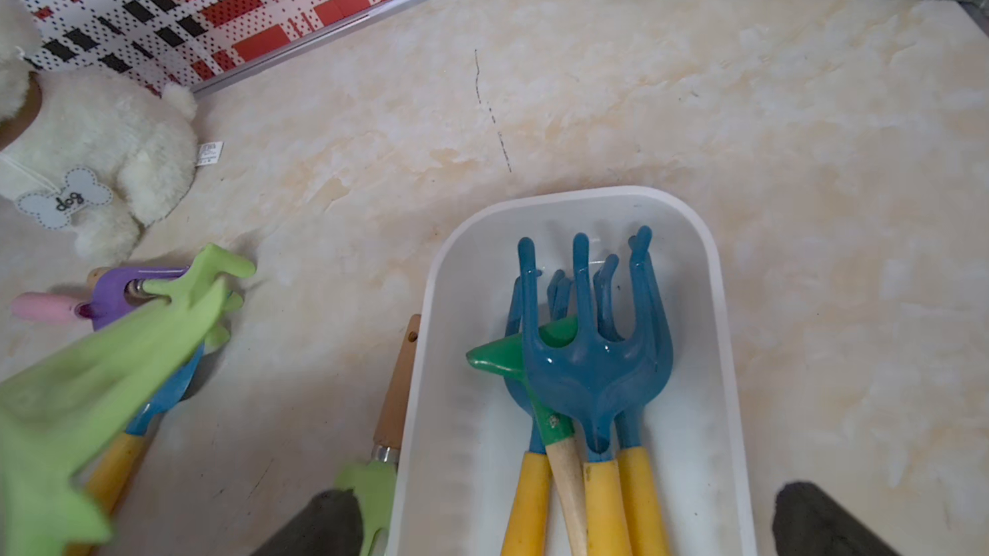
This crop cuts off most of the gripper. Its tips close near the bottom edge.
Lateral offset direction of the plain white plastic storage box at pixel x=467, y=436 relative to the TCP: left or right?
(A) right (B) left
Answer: B
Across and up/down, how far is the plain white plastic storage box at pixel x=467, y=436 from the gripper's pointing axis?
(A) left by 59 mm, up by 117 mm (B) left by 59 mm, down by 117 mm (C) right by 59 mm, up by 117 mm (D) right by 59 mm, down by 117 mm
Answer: B
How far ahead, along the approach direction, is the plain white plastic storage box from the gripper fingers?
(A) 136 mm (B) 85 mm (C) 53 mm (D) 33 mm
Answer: A
